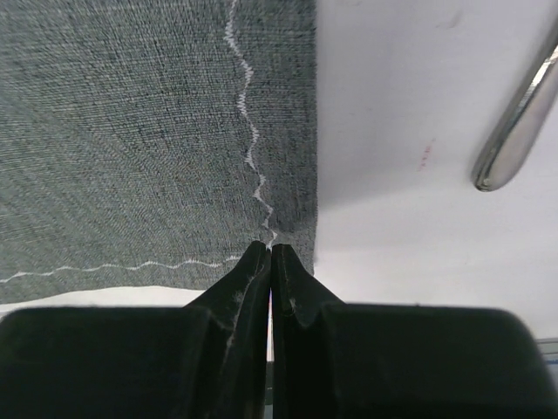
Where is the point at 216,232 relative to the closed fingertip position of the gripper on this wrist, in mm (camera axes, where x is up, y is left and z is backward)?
(7, 26, -12)

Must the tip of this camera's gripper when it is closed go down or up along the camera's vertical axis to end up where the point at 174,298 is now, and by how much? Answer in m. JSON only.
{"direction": "down", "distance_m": 0.035}

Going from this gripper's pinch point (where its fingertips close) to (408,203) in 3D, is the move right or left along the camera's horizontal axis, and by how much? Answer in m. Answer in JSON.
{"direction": "right", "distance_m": 0.062}

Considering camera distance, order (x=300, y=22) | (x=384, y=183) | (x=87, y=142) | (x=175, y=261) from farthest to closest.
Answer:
(x=175, y=261)
(x=384, y=183)
(x=87, y=142)
(x=300, y=22)

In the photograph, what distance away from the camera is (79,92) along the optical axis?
107 mm

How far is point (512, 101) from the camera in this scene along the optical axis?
11.8 centimetres

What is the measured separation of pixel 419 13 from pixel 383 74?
0.019 metres

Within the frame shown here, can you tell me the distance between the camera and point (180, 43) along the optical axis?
3.90 inches

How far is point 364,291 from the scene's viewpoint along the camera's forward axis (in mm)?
207

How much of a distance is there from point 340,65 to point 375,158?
0.042m

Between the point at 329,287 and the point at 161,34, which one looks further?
the point at 329,287

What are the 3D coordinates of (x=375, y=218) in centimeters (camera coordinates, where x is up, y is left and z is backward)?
(-0.5, -4.6, -16.0)

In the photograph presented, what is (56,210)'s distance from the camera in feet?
0.472

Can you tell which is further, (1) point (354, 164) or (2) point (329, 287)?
(2) point (329, 287)

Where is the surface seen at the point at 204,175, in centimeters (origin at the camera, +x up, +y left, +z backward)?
(1.3, 2.8, -13.5)

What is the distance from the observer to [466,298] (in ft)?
0.728

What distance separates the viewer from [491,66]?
0.109 m

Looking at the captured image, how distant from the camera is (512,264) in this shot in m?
0.195

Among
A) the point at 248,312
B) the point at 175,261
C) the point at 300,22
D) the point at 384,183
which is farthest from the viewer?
the point at 175,261

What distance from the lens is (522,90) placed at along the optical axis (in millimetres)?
115

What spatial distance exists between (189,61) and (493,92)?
0.333ft

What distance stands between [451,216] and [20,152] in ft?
0.593

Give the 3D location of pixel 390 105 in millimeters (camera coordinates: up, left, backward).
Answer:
(35, -39, -117)

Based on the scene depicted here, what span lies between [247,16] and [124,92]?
0.046m

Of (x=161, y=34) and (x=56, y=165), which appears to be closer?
(x=161, y=34)

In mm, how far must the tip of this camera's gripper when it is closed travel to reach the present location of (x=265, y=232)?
15
